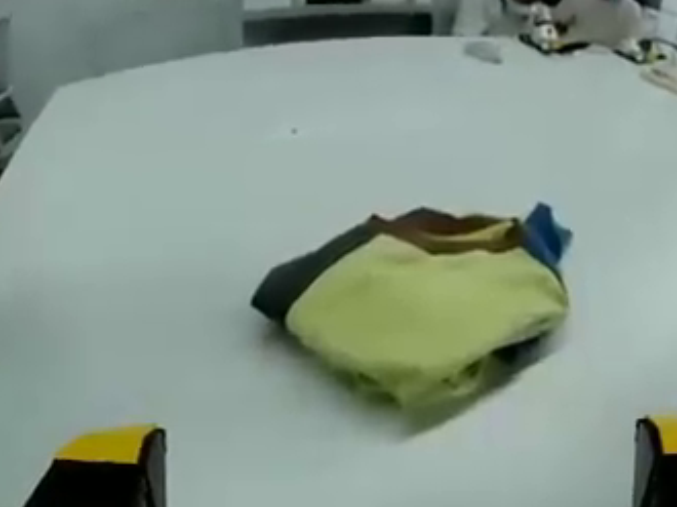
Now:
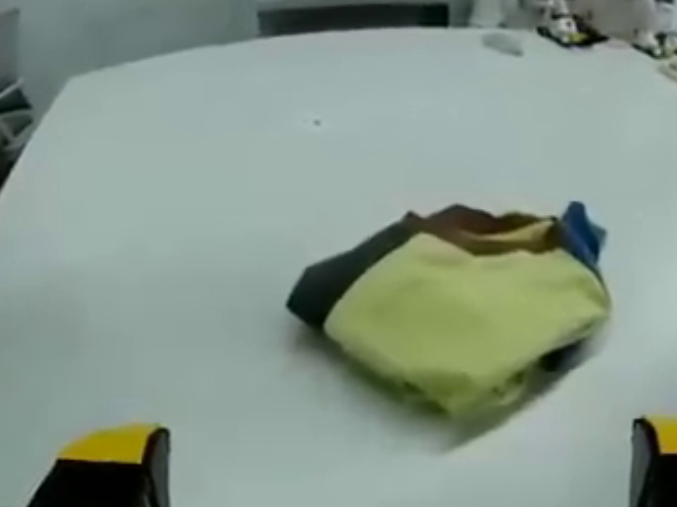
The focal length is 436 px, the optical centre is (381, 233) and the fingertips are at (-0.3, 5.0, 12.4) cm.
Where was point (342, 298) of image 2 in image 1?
[302, 294]
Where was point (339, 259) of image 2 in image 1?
[305, 259]
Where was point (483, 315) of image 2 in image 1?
[437, 310]
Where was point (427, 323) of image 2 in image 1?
[383, 318]
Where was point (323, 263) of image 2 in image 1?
[289, 263]
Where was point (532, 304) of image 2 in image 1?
[487, 301]
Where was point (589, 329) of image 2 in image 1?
[546, 325]
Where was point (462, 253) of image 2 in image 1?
[420, 252]
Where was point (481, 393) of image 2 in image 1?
[430, 383]
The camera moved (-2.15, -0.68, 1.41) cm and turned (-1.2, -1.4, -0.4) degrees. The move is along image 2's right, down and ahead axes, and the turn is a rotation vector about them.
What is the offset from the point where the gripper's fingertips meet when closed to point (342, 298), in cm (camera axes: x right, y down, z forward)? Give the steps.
Same point in image 1: (302, 294)
Lens distortion: small
Corrected for the turn = (302, 294) rotated by (1.2, 1.4, 0.4) degrees = (313, 284)
Shift in x = 313 − 342 = -29 px
Pixels from centre = 313 − 381 = -68 px
Depth = (focal length × move right − pixels from centre × move ahead) ÷ shift = (436 × (-2.15) − (-68) × 1.41) ÷ (-29) = (-937.4 − (-95.88)) ÷ (-29) = -841.52 ÷ (-29) = 29.0 cm
Right of the camera = (x − centre x) × depth ÷ focal length = (342 − 381) × 29.0 ÷ 436 = -2.6 cm
Down from the camera = (y − centre y) × depth ÷ focal length = (298 − 233) × 29.0 ÷ 436 = 4.3 cm
Offset = (right, down, depth) − fingertips = (-2.6, 4.3, 29.0) − (-0.3, 5.0, 12.4) = (-2.3, -0.7, 16.6) cm
Is that point where the fingertips would close? no
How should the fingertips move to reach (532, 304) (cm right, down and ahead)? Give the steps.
Same point in image 1: (487, 301)
Lens distortion: too large to triangulate
Estimated depth ≈ 28.4 cm
Right of the camera ≈ 10.4 cm
Down from the camera ≈ 4.9 cm
Offset = (right, down, depth) − fingertips = (10.4, 4.9, 28.4) − (-0.3, 5.0, 12.4) = (10.7, -0.1, 16.0) cm
Is that point where the fingertips would close? no
